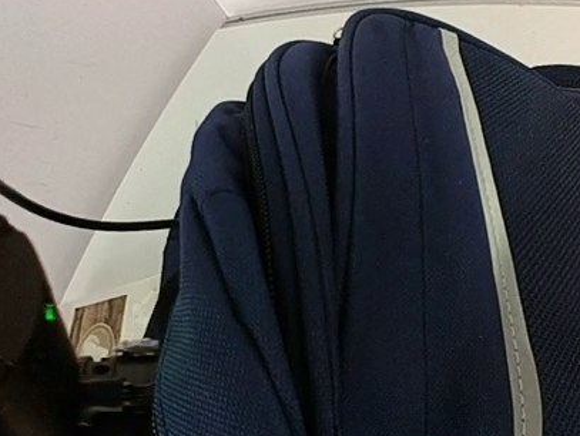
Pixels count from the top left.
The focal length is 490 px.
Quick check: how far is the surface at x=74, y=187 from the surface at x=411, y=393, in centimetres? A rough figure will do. 61 cm
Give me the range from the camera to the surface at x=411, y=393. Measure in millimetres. 110 mm
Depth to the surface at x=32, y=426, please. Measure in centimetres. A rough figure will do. 10 cm
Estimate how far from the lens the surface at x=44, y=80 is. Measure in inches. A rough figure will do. 22 in
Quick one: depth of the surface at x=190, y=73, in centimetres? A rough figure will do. 72 cm
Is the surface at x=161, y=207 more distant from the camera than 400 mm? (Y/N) Y
